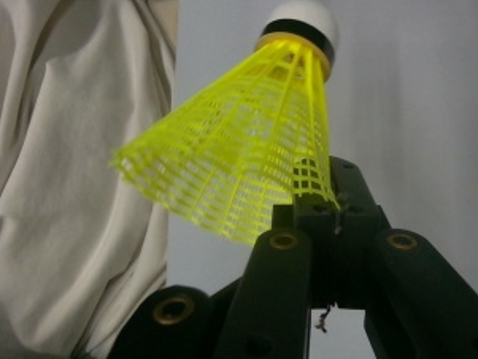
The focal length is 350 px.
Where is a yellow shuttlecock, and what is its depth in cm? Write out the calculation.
Position in the image: (231, 156)
Edge pixels: (215, 82), (314, 193)
Size in pixels = sqrt((314 - 215)**2 + (193 - 82)**2) = 149 px
Actual size ~ 3.6 cm
Depth = focal length * actual size / size in pixels = 350 * 3.6 / 149 = 8.5 cm
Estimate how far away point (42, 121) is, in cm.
23.2
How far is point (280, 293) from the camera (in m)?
0.06
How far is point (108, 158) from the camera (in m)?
0.26
